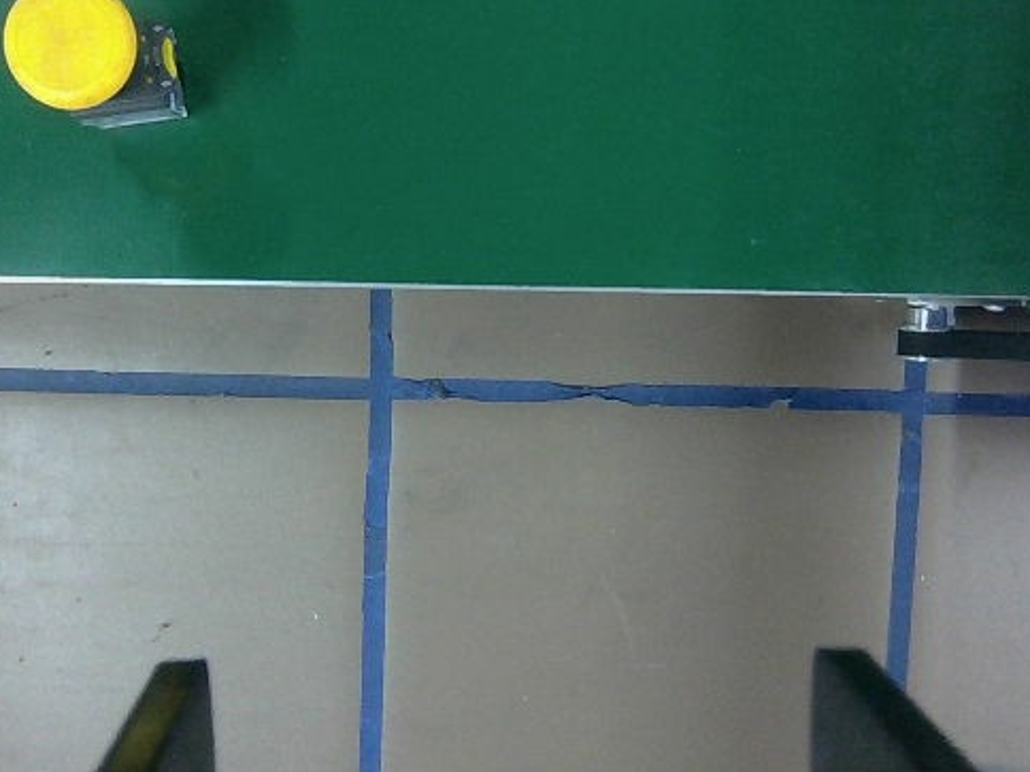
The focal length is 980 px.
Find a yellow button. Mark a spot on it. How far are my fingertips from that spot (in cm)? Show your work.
Where the fingertips would meet: at (507, 682), depth ~ 16.0 cm
Yellow button: at (71, 41), depth ~ 30.6 cm
Forward = object depth - fingertip depth = 30.6 - 16.0 = 14.6 cm
Right of the fingertips ~ -12.6 cm
Down from the fingertips ~ -14.4 cm
Total distance = sqrt(forward**2 + right**2 + down**2) = sqrt(14.6**2 + (-12.6)**2 + (-14.4)**2) = 24.1 cm
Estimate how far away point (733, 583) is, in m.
0.447
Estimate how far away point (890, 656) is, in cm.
44.9
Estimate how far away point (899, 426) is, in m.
0.443
